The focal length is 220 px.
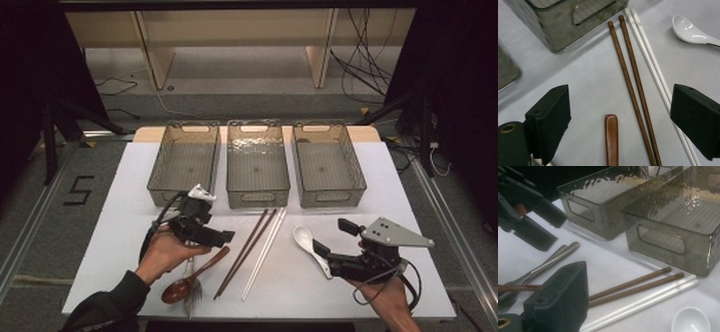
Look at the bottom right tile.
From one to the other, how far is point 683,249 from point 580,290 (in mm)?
253

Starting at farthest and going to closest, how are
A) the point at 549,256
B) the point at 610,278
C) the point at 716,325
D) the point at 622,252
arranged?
the point at 549,256, the point at 622,252, the point at 610,278, the point at 716,325

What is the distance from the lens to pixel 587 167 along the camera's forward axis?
2.866 feet

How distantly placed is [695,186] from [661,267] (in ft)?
0.870

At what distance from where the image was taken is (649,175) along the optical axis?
23.50 inches

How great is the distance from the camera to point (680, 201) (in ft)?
1.578

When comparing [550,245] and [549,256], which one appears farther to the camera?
[549,256]

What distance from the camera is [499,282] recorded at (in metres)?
0.386

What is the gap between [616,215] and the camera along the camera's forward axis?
0.408 metres

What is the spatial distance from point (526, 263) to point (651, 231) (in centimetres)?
23.8

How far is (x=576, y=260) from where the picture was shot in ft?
1.298

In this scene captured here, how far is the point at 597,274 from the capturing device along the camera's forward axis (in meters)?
0.353

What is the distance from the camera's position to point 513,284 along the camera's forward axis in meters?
0.362

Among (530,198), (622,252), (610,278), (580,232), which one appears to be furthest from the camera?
(580,232)

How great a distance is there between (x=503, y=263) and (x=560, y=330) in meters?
0.403

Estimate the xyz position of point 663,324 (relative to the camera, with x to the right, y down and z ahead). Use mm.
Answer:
(66, 93, 253)

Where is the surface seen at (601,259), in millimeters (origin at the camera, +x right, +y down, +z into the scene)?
(-11, 18, 382)

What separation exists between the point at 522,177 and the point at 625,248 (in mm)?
191

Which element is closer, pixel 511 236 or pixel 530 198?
pixel 530 198

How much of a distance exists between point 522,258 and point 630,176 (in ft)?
1.156

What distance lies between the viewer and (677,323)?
0.234 metres

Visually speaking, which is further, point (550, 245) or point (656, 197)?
point (656, 197)

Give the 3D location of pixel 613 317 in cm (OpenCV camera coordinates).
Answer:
(0.6, 8.9, 27.8)
